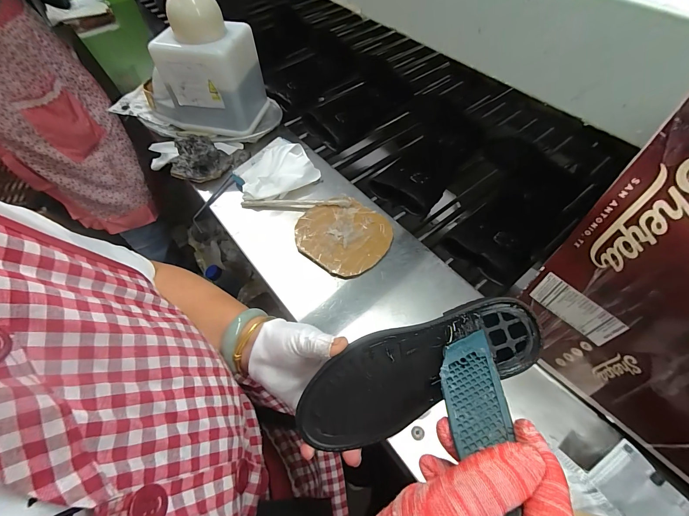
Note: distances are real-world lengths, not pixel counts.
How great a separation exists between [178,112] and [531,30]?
657 millimetres

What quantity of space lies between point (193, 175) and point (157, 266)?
274mm

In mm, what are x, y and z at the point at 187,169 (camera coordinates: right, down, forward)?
(-302, -170, 593)

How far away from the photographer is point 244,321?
1.086 ft

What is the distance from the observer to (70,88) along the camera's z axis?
74.9 centimetres

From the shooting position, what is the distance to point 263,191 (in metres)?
0.56

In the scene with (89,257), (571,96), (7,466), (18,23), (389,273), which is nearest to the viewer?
(7,466)

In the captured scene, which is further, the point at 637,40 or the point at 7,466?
the point at 637,40

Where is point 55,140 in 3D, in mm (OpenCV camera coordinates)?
(-710, -288, 757)

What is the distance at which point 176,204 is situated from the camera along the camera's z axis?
1.42 m

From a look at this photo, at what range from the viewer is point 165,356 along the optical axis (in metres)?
0.24

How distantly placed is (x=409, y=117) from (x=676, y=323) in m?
0.55

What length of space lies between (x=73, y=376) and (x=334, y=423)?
18.3cm

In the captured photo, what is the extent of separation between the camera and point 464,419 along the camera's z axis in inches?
7.37

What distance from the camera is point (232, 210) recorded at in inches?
38.16

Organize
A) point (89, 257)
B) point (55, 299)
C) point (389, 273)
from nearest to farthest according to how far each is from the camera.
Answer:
1. point (55, 299)
2. point (89, 257)
3. point (389, 273)

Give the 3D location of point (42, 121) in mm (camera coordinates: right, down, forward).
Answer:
(-704, -319, 719)

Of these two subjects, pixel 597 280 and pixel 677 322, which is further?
pixel 597 280

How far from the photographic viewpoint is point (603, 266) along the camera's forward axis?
11.17 inches

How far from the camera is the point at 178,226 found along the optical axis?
57.22 inches

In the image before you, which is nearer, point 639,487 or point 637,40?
point 637,40

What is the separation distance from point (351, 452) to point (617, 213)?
29.4 cm

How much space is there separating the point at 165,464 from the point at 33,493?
0.07m
